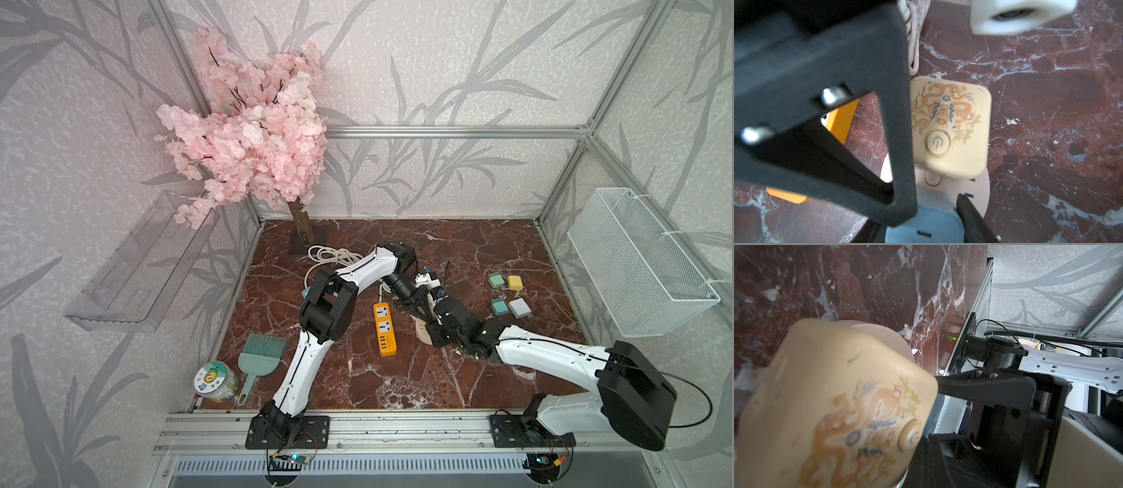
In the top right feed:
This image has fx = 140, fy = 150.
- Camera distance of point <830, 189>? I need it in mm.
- 51 mm
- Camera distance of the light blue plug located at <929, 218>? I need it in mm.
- 75 mm
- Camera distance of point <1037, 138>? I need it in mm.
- 161 mm
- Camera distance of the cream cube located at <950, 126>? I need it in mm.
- 78 mm
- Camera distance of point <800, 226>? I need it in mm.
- 160 mm
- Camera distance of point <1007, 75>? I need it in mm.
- 179 mm
